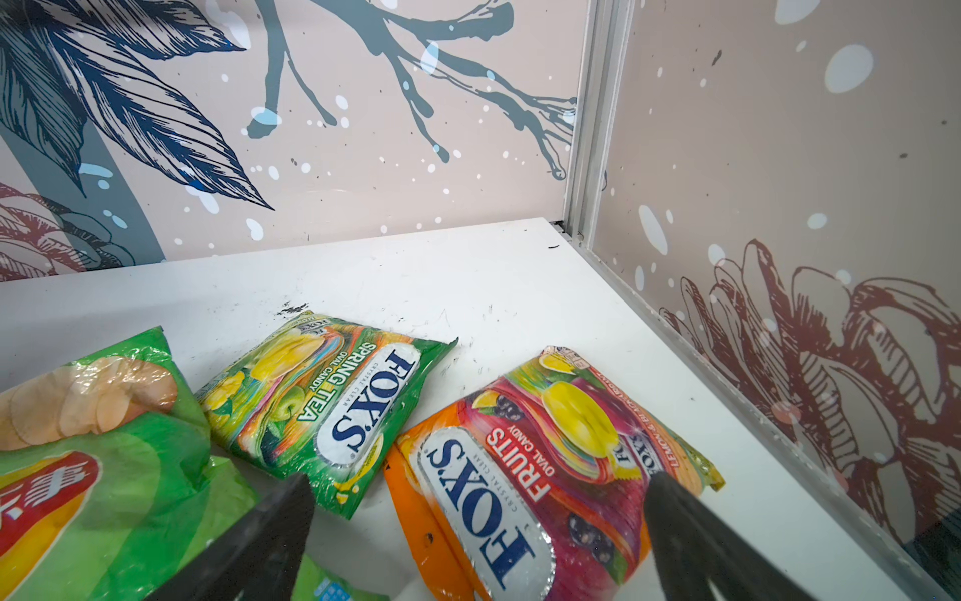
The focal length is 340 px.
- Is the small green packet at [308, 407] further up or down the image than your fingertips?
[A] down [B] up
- [B] up
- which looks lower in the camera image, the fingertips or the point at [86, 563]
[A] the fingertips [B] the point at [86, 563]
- [B] the point at [86, 563]
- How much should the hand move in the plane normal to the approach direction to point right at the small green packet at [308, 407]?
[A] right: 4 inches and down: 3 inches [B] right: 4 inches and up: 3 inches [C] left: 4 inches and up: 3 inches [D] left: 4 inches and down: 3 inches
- [D] left: 4 inches and down: 3 inches
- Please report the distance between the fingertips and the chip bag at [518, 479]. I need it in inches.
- 4 inches
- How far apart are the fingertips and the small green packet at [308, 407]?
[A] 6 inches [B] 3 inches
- [A] 6 inches
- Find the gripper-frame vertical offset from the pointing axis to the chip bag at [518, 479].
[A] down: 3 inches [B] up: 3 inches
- [A] down: 3 inches
